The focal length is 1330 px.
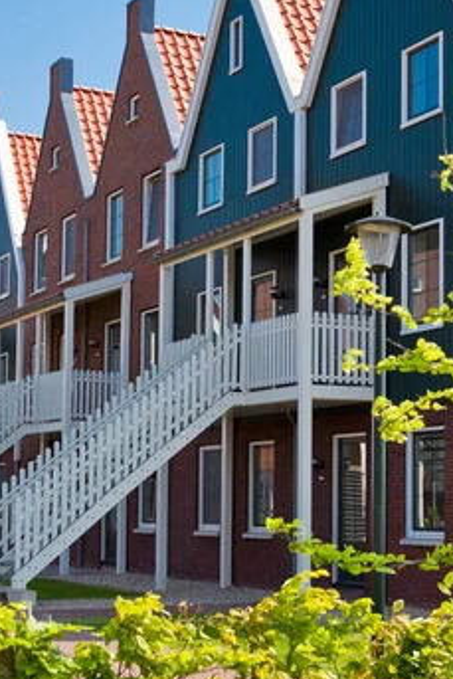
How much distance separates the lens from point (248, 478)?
2582cm

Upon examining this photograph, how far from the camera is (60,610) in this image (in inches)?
789

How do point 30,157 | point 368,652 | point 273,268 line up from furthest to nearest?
point 30,157
point 273,268
point 368,652

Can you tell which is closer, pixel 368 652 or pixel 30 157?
pixel 368 652

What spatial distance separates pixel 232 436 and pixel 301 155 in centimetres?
577

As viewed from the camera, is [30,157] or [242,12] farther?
[30,157]

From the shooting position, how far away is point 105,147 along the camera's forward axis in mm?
32713

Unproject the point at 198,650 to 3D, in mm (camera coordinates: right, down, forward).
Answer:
(-106, 1178, 5103)

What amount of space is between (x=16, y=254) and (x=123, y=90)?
7.91 meters

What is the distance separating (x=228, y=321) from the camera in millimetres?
25125

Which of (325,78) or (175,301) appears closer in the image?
(325,78)

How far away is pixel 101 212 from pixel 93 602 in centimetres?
1354

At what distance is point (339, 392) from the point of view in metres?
20.6

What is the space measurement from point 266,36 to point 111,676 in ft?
69.9

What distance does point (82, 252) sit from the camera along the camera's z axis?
33.9 m

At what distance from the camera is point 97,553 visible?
3200 cm

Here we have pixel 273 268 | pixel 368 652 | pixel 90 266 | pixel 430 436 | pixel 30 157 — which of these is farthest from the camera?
pixel 30 157

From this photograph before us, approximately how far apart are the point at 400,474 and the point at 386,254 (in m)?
8.83

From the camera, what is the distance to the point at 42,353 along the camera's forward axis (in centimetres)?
3237

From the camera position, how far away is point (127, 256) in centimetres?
3106

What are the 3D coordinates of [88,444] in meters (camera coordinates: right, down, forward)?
(-2.31, 1.75, 22.24)

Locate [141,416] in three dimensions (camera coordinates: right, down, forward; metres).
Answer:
(-1.40, 1.27, 21.99)

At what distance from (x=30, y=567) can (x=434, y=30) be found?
10.3 metres
